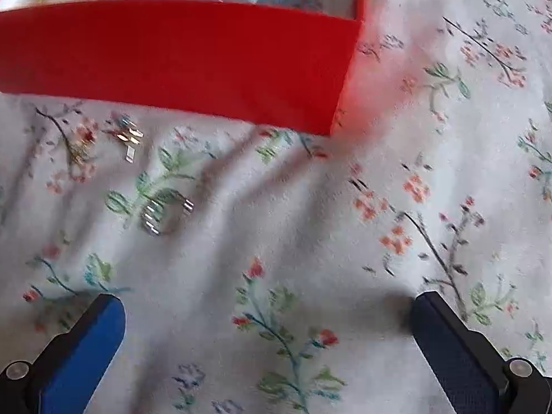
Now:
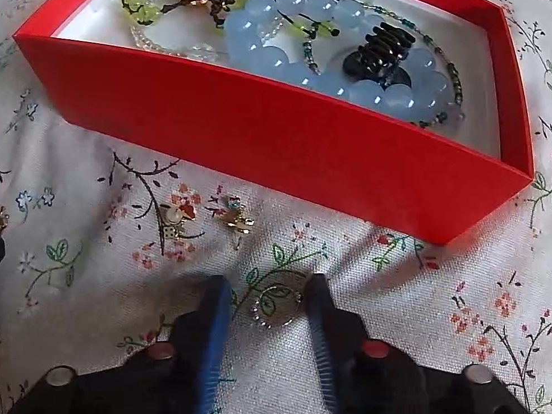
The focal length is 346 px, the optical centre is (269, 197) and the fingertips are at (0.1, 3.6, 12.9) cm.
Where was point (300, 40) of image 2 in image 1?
out of view
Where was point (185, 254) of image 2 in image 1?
[87, 175]
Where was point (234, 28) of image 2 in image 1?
out of view
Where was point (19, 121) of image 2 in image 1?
out of view
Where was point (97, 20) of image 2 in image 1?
[16, 2]
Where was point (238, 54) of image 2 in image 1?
out of view
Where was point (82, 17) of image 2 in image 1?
[4, 0]
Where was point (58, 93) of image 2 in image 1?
out of view
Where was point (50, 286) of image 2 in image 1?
out of view
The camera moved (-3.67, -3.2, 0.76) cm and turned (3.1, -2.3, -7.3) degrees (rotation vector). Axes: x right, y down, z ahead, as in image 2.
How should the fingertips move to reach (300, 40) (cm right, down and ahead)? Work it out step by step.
In image 1: out of view, so can't triangulate
Depth by eye ≈ 11.8 cm
Right of the camera ≈ 1.2 cm
Down from the camera ≈ -5.8 cm
Offset = (right, down, depth) - fingertips = (1.2, -5.8, 11.8) - (0.1, 3.6, 12.9) = (1.1, -9.4, -1.1) cm
Would the fingertips close on that exact spot? no
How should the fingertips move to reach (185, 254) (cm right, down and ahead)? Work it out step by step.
In image 1: (87, 175)
Lens distortion: too large to triangulate
Depth by eye ≈ 12.3 cm
Right of the camera = (x - centre x) · depth / focal length = (185 - 269) · 12.3 / 346 = -3.0 cm
Down from the camera = (y - centre y) · depth / focal length = (254 - 197) · 12.3 / 346 = 2.0 cm
Offset = (right, down, depth) - fingertips = (-3.0, 2.0, 12.3) - (0.1, 3.6, 12.9) = (-3.1, -1.6, -0.6) cm
Would the fingertips close on that exact spot? maybe
